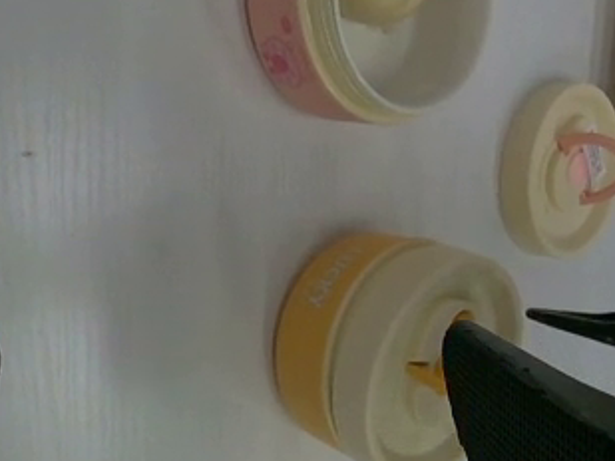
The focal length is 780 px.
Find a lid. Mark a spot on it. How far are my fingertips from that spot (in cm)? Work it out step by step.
Where the fingertips would meet: at (212, 341), depth ≈ 14.9 cm
Lid: at (566, 161), depth ≈ 49.6 cm
Forward = object depth - fingertip depth = 49.6 - 14.9 = 34.7 cm
Right of the fingertips ≈ 22.9 cm
Down from the fingertips ≈ -7.0 cm
Straight-line distance = sqrt(forward^2 + right^2 + down^2) = sqrt(34.7^2 + 22.9^2 + (-7.0)^2) = 42.2 cm
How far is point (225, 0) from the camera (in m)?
0.343
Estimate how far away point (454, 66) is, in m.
0.371
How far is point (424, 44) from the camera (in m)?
0.387
